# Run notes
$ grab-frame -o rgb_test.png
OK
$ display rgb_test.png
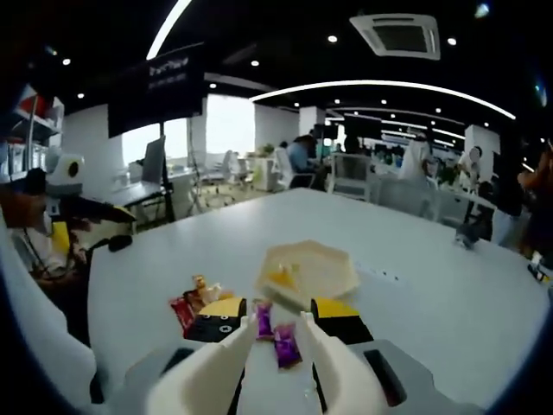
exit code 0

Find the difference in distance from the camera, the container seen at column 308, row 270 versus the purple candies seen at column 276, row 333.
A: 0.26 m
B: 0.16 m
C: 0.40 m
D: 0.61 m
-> B
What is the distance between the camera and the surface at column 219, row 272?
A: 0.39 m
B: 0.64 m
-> A
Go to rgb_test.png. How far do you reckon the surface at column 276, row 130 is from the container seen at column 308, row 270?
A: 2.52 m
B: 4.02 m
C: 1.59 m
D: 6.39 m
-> D
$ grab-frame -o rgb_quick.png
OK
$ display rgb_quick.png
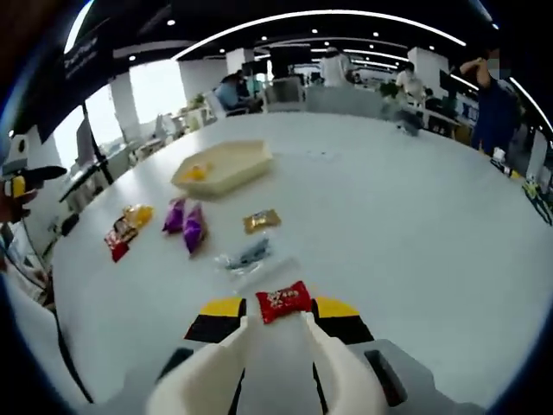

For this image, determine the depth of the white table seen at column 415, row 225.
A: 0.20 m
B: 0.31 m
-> A
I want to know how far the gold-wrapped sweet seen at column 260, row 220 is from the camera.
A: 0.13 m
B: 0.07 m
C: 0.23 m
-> C
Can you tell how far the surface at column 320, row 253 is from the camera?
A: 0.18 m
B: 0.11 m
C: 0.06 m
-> A
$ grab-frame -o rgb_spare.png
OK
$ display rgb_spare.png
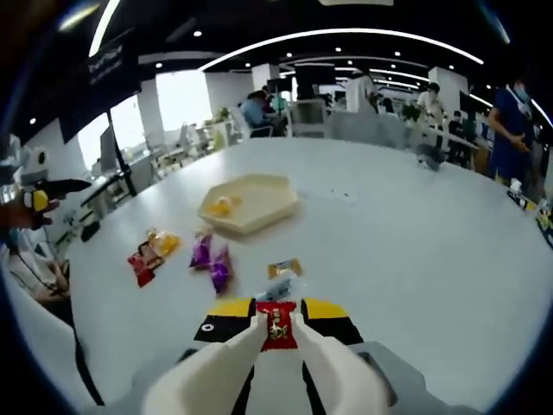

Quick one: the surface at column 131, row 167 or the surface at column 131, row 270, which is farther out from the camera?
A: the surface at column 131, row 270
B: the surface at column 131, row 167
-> B
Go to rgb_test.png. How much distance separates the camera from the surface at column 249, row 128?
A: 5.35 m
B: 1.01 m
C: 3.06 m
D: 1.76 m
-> A
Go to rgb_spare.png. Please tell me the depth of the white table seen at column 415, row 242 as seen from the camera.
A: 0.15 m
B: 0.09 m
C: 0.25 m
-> C
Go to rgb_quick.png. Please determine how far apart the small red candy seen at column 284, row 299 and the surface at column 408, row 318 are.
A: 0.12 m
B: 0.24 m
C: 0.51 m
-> A
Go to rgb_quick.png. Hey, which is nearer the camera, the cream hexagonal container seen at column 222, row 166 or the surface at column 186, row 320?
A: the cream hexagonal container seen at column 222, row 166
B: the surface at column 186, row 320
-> B
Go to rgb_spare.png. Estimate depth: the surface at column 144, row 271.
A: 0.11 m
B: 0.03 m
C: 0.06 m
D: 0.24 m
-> D
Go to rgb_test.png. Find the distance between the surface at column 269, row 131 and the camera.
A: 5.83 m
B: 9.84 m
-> A
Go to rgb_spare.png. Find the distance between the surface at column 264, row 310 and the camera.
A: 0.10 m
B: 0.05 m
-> A
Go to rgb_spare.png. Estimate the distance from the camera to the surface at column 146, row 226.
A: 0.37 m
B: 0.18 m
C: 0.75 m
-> A
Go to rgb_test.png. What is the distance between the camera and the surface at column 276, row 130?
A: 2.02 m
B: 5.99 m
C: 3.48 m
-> B
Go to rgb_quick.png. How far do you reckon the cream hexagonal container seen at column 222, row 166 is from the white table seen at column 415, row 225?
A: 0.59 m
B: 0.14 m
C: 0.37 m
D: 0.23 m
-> C
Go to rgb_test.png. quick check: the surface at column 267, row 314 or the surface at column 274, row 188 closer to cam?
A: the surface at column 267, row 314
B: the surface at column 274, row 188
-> A
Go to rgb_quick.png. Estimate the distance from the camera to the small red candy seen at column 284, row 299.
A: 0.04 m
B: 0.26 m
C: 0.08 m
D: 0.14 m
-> D
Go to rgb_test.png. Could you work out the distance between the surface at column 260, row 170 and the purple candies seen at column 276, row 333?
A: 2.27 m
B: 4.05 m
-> B
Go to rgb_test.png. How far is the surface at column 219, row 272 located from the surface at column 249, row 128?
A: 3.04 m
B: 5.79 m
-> B
